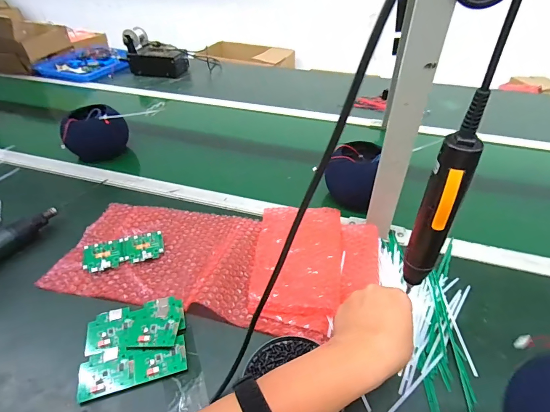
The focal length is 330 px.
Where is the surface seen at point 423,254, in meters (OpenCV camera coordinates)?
(0.157, 0.051, 0.342)

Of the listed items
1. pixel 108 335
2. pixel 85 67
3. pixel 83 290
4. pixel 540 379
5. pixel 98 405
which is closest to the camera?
pixel 540 379

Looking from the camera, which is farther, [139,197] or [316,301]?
[139,197]

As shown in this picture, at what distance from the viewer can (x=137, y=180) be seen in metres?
0.69

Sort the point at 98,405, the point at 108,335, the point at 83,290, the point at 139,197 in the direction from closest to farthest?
1. the point at 98,405
2. the point at 108,335
3. the point at 83,290
4. the point at 139,197

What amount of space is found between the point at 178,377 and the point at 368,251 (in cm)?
30.9

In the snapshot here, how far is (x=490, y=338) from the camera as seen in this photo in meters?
0.42

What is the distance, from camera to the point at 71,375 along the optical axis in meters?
0.39

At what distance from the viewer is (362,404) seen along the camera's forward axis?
0.36m

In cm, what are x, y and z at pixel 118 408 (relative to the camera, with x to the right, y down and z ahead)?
(-17.2, 22.4, 36.8)

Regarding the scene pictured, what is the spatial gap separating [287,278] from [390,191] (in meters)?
0.21

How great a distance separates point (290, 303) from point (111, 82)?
3.589 feet

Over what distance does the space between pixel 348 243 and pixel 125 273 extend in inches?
13.68

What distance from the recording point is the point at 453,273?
492 millimetres

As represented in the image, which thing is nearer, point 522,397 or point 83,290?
point 522,397

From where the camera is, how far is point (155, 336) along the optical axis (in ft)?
1.35

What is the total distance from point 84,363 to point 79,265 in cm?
16.5

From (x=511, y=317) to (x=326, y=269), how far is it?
0.852 ft

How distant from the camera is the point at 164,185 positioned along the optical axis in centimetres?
67.6

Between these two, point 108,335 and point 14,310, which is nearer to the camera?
point 108,335

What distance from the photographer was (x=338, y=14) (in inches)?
91.53

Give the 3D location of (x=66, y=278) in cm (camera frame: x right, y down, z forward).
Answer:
(-30.6, 10.6, 49.4)

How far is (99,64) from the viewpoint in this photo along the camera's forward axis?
1.25 m
